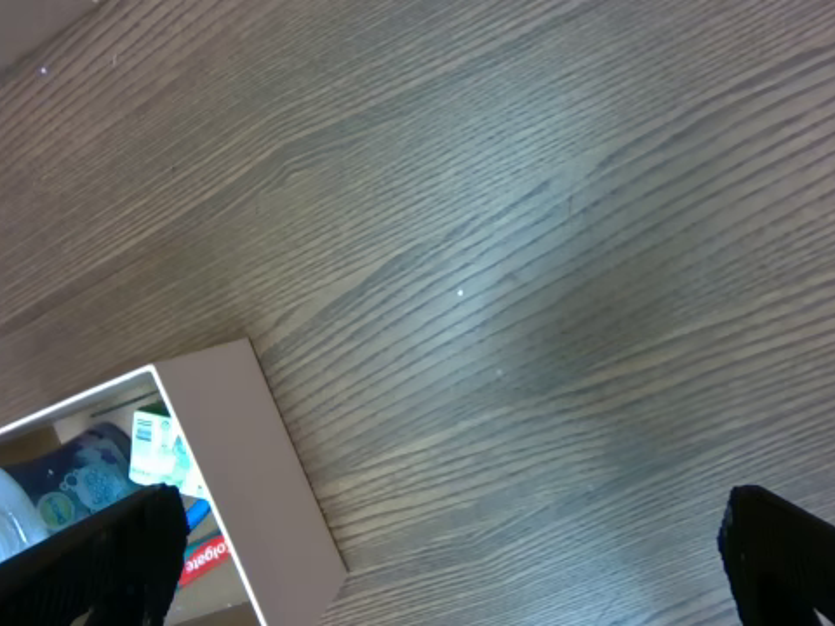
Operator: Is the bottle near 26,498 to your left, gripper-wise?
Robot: Yes
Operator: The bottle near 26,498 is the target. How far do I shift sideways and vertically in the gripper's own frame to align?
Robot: 9.9 in to the left, 6.7 in down.
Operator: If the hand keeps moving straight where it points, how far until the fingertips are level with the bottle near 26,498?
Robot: About 7.3 in.
